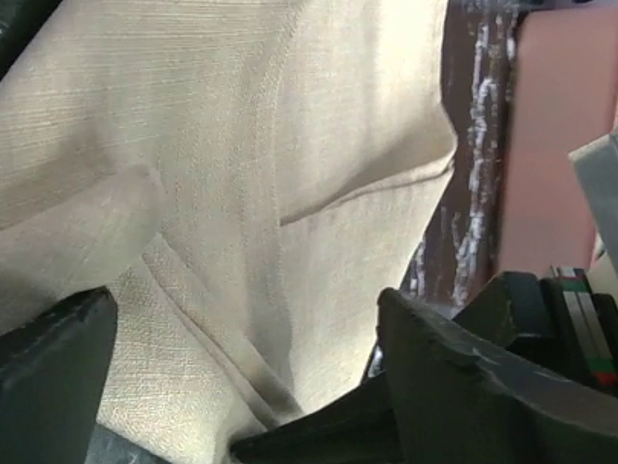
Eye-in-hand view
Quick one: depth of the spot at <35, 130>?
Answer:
It's about 4.8 in away.
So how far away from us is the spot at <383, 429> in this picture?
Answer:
7.3 in or so.
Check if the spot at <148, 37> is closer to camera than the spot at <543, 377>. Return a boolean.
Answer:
False
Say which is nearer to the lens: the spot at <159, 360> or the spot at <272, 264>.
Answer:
The spot at <159, 360> is closest.
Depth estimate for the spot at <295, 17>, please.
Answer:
The spot at <295, 17> sits about 7.8 in away.
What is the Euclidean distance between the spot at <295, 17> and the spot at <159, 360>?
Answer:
Straight line: 4.7 in.
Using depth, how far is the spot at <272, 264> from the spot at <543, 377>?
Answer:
Just about 5.2 in.
